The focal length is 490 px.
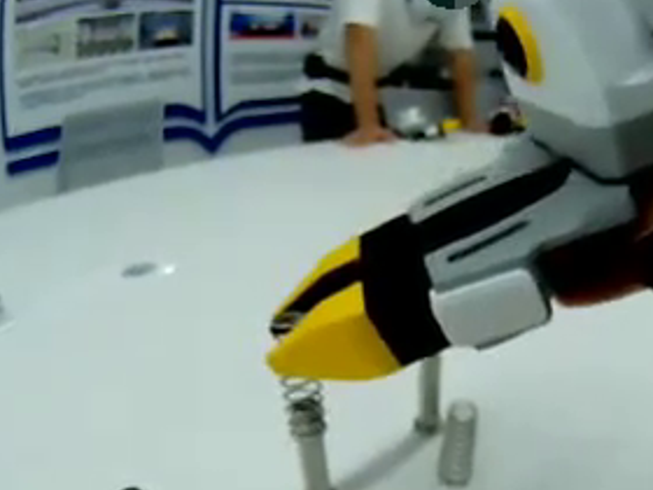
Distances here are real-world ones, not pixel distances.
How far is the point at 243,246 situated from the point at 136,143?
129.3 cm

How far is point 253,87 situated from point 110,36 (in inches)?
31.20

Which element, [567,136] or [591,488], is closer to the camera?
[567,136]

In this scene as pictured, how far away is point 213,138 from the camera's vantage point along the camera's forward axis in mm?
2366

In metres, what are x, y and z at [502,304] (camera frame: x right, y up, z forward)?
(0.049, -0.016, 0.130)

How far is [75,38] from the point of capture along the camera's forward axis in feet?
5.876

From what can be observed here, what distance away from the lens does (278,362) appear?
170mm

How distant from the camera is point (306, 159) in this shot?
107.9cm

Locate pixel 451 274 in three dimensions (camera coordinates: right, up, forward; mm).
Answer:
(35, -8, 137)

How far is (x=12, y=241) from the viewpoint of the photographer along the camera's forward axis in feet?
2.143

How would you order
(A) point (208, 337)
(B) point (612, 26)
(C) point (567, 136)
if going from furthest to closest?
1. (A) point (208, 337)
2. (C) point (567, 136)
3. (B) point (612, 26)

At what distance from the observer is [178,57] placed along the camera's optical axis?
2.121 meters

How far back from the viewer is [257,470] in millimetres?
231

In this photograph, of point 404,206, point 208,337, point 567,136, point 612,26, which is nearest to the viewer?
point 612,26

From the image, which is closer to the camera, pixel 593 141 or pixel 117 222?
pixel 593 141

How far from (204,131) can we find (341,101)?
104.5cm

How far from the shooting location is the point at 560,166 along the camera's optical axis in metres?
0.158

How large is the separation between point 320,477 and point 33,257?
0.549 meters

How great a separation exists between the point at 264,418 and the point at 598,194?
0.709 ft

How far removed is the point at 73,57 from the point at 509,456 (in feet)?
7.193

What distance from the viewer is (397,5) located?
1.367 meters

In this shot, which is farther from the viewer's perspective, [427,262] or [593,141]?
[427,262]

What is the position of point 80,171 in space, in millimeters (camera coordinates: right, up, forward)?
(-910, 279, 1641)
